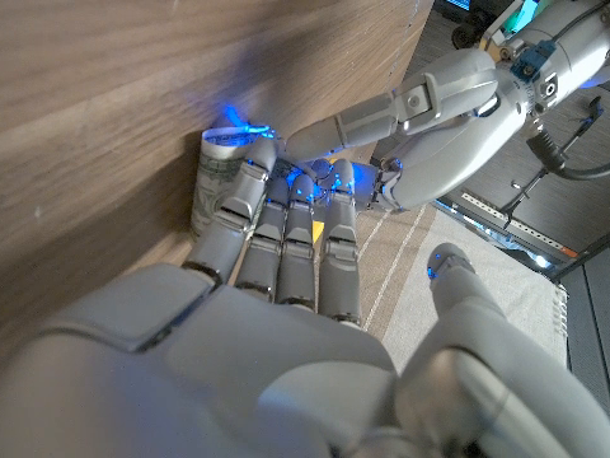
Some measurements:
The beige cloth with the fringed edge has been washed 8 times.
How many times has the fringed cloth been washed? 8 times
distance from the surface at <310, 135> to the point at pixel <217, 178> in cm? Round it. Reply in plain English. The real-world distance between the surface at <310, 135> and the point at pixel <217, 178> is approximately 6cm.
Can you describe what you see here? Two grey robotic hands with blue lights glowing near their fingertips reach towards a rolled-up, printed object beside a wood-grain surface, with a striped beige cloth nearby.
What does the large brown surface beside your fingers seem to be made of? It seems to be made of wood, or a material with a wood-grain finish.
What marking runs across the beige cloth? Thin pale stripes
